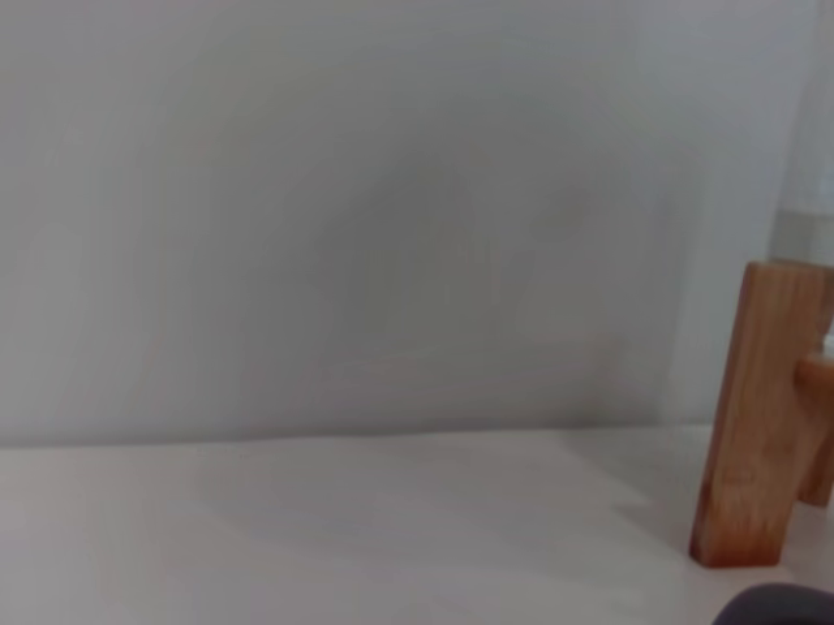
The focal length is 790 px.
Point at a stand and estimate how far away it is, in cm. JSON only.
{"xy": [762, 410], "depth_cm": 35.3}
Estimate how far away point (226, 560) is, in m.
0.320
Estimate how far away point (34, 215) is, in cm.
40.0
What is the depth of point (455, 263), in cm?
49.9
